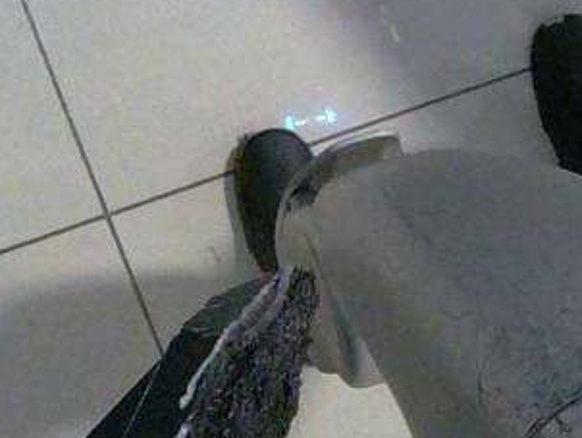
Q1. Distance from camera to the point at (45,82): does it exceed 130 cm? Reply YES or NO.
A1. NO.

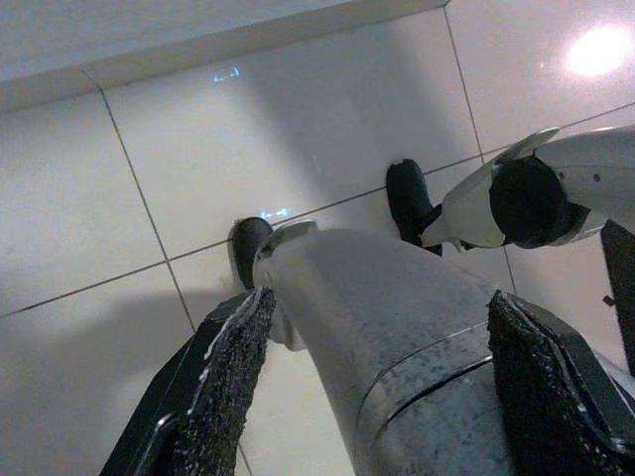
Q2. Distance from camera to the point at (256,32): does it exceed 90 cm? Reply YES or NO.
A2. NO.

